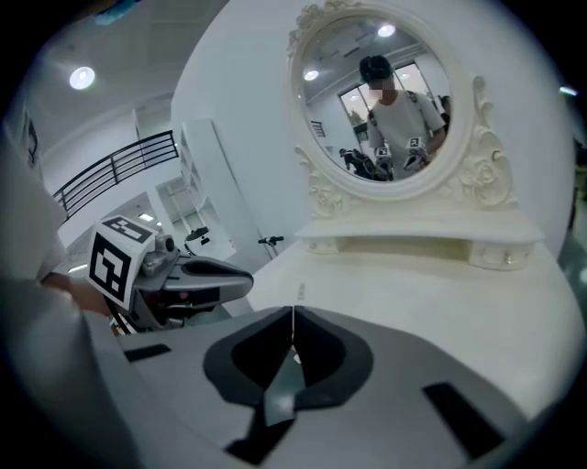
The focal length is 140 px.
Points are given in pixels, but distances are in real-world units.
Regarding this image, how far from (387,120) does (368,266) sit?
0.433 m

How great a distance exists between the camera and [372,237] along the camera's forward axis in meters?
0.452

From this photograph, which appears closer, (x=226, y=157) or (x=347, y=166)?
(x=347, y=166)

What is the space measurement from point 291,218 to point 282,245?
9.97 inches

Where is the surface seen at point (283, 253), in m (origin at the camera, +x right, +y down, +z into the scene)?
(-0.054, 0.083, 0.671)

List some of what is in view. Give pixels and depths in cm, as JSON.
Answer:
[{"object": "small shelf", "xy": [416, 232], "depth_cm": 26.4}]

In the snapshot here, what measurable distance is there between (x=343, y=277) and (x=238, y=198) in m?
1.022

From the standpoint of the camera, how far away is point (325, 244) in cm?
49.3

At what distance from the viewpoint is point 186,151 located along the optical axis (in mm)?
930

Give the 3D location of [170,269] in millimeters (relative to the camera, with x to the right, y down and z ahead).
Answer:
(-138, 37, 121)

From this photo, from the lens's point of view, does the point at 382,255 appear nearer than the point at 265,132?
Yes

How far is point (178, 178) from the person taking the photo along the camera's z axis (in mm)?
2434

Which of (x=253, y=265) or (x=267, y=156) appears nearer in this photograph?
(x=267, y=156)

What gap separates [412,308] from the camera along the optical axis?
202mm

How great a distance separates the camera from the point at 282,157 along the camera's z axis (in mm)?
600

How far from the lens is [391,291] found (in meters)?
0.260

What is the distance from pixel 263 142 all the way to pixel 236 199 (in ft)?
1.872

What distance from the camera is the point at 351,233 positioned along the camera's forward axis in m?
0.396
